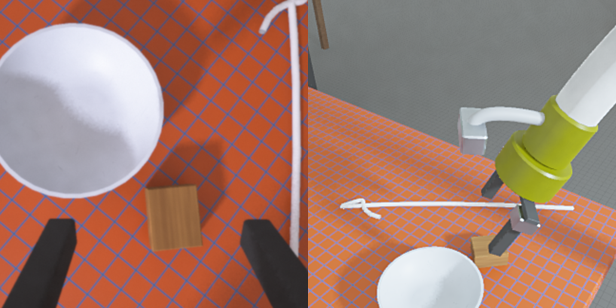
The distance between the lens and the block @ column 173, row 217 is 7.9 inches.
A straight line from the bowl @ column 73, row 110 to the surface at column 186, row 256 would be 6.2 inches long.
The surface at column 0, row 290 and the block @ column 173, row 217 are 5.9 inches apart.
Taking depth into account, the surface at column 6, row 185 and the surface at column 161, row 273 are 5.9 inches apart.
